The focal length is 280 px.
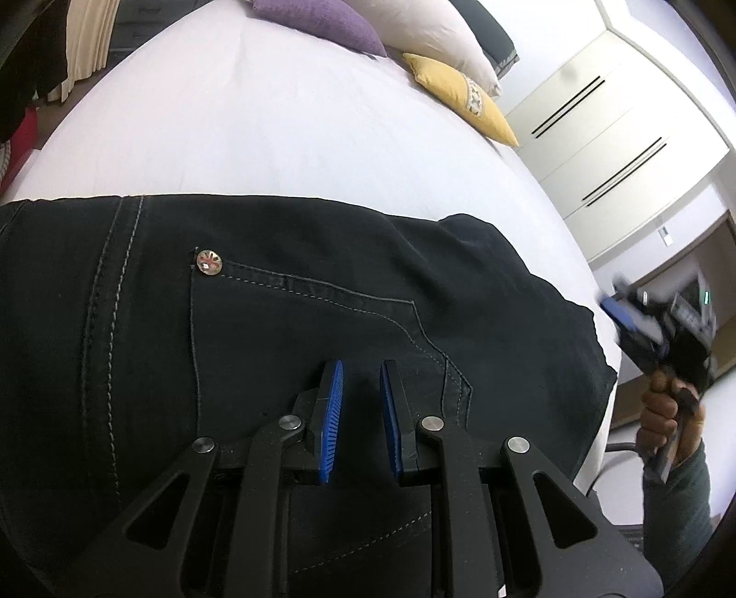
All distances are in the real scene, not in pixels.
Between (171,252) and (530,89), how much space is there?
3.183 metres

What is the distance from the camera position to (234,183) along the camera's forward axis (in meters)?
0.142

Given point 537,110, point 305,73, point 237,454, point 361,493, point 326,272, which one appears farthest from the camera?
point 537,110

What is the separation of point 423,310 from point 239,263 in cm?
9.8

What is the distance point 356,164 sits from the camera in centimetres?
22.1

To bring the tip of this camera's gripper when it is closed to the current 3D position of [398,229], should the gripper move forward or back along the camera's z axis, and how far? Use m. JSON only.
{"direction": "forward", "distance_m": 0.049}

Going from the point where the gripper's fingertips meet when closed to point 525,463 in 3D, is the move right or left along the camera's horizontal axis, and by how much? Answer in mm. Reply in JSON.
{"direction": "right", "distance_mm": 42}

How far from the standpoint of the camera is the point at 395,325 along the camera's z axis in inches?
5.64

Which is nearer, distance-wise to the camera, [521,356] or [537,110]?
[521,356]

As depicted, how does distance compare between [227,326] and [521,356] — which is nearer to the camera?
[227,326]

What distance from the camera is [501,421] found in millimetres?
149

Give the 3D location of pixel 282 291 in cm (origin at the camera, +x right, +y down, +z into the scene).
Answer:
(-3.6, -0.4, 11.9)

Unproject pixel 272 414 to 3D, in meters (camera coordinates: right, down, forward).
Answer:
(-0.035, 0.042, 0.096)

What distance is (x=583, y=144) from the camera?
1799 millimetres

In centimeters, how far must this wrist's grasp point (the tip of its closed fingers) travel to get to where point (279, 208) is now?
9.1

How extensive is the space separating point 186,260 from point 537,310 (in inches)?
9.99

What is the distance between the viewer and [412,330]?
147 mm

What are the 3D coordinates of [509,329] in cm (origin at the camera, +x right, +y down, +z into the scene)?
(10.5, 2.1, 19.0)

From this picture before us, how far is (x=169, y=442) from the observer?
2.79 inches

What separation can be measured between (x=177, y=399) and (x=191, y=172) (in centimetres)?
12.2

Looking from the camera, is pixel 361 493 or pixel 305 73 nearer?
pixel 361 493

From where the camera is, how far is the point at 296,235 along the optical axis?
13.3 cm

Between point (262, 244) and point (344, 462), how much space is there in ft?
0.330

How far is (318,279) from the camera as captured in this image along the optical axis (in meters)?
0.130

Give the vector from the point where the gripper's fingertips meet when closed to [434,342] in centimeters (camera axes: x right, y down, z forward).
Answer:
(3.8, -1.2, 2.2)

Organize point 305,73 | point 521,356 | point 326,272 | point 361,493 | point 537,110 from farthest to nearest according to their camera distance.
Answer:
point 537,110 → point 305,73 → point 521,356 → point 326,272 → point 361,493

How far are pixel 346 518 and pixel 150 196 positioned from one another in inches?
6.52
